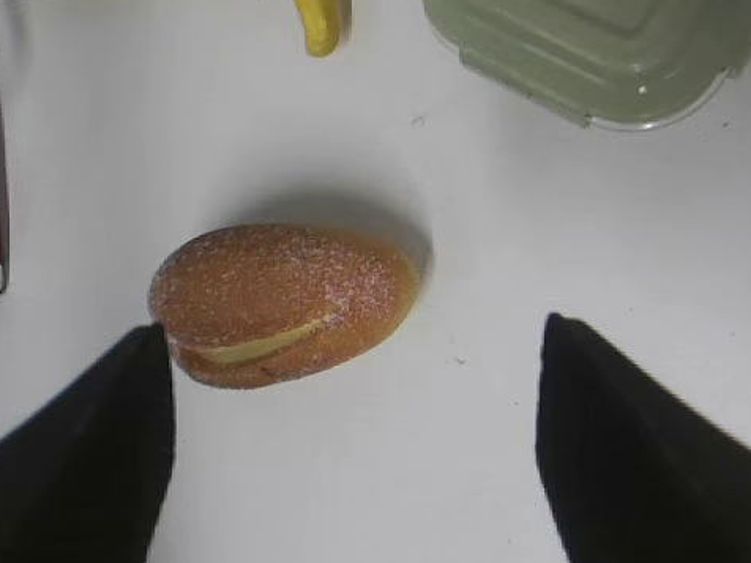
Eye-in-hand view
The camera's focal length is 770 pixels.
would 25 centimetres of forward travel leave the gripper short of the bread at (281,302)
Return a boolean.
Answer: False
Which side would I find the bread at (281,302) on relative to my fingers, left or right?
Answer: Left
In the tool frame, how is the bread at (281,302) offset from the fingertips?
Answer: Left by 2.3 centimetres, down by 6.9 centimetres, forward by 13.8 centimetres
